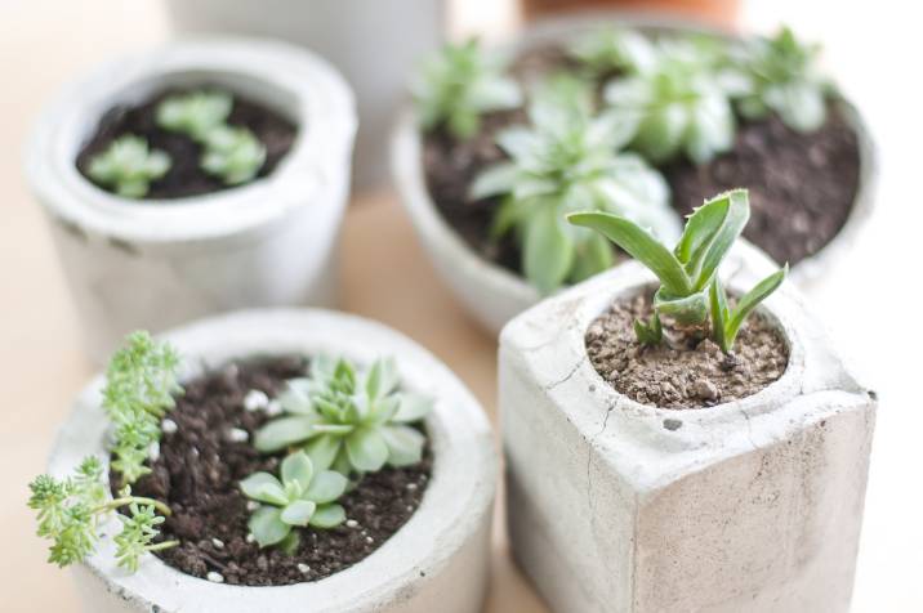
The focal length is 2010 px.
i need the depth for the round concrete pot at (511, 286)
About 70.7 cm
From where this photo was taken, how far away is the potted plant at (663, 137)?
About 74.6 cm
